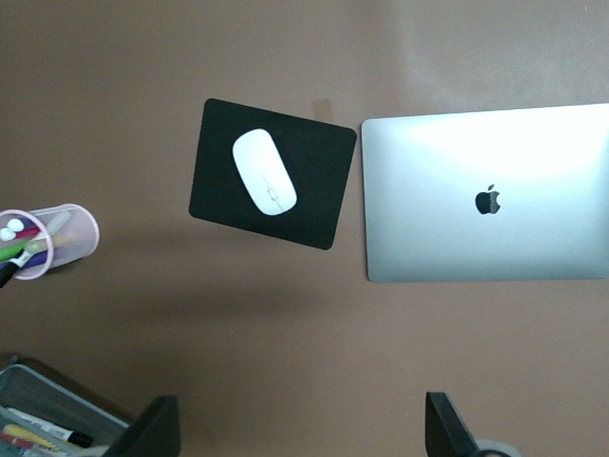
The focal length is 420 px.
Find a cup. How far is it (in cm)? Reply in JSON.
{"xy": [73, 242], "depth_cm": 57.1}
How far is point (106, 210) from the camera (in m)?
0.601
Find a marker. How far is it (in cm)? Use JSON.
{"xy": [83, 440], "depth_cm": 63.0}
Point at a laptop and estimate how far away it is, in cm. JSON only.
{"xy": [501, 193], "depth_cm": 51.5}
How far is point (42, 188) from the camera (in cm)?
60.9
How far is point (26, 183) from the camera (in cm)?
61.0
